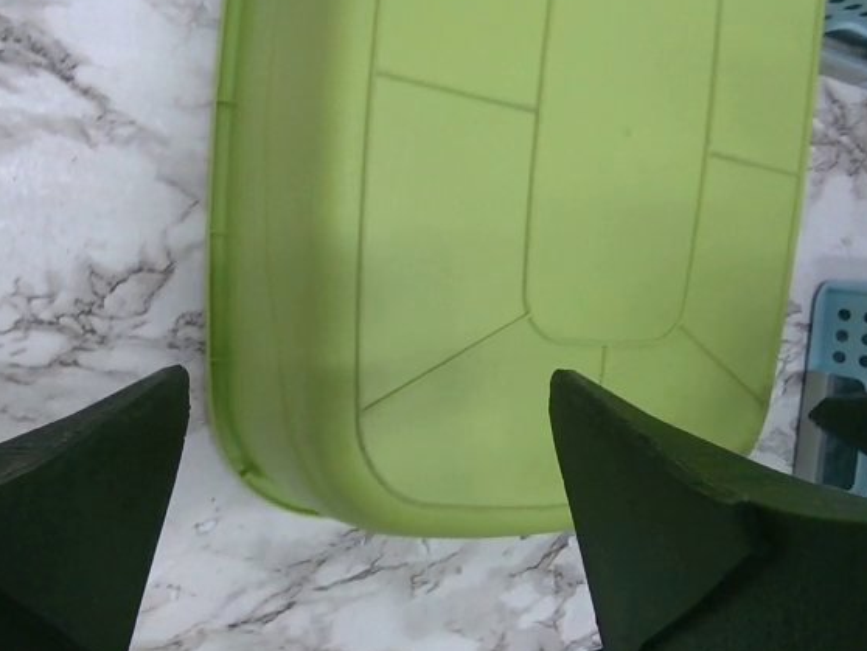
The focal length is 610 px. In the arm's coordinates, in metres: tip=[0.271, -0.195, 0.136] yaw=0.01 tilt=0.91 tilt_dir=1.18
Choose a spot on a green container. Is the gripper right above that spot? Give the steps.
Green container: pixel (511, 146)
Where the gripper would land: (306, 357)
Error right in the image ≈ 0.071 m
Error up in the image ≈ 0.069 m
Image right, in the arm's axes = (cos(yaw), sin(yaw)) = (cos(0.01), sin(0.01)) = (1.000, 0.010)
Image up, in the arm's axes = (-sin(yaw), cos(yaw)) = (-0.010, 1.000)
Move = error right × image right + error up × image up = 0.071 × (1.000, 0.010) + 0.069 × (-0.010, 1.000) = (0.070, 0.070) m
Goal = tip + move = (0.271, -0.195) + (0.070, 0.070) = (0.341, -0.125) m
Distance to move = √(0.070² + 0.070²) = 0.099 m
Lined up (within 0.02 m)? 0.099 ≥ 0.02, so no
